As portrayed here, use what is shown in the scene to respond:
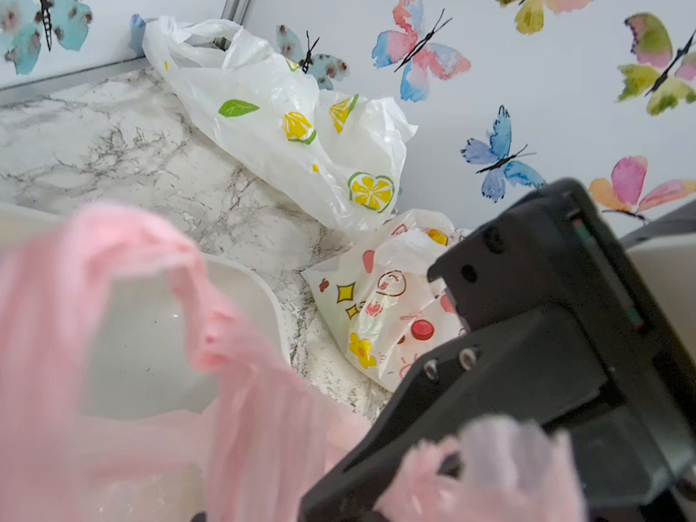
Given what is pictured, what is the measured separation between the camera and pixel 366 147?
57.0 cm

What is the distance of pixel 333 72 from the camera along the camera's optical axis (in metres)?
0.782

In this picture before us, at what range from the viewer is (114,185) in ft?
1.383

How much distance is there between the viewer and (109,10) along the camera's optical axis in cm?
50.7

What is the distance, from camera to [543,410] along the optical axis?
4.01 inches

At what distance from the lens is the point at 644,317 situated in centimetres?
11.7

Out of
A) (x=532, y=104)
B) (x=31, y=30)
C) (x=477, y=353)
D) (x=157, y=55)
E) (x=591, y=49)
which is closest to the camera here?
(x=477, y=353)

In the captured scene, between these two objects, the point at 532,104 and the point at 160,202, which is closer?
the point at 160,202

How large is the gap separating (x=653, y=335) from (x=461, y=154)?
702 millimetres

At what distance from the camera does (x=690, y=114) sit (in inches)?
26.27

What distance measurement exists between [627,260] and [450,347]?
0.049m

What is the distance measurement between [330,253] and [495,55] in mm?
393

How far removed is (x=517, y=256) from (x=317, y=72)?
749mm

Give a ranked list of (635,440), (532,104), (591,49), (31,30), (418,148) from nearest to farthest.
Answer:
(635,440) → (31,30) → (591,49) → (532,104) → (418,148)

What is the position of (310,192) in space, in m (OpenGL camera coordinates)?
(-0.054, 0.083, -0.555)

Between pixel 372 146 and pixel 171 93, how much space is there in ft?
0.965

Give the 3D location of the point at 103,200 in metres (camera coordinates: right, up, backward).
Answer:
(-0.256, 0.059, -0.401)

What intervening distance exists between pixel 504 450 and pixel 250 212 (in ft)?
1.552

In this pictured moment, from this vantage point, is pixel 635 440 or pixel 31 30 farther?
pixel 31 30

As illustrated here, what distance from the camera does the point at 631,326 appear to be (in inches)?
4.43

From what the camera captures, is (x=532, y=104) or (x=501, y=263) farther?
(x=532, y=104)

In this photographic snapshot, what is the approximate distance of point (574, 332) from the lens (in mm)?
106

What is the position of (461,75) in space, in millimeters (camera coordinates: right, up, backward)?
(173, 275, -726)
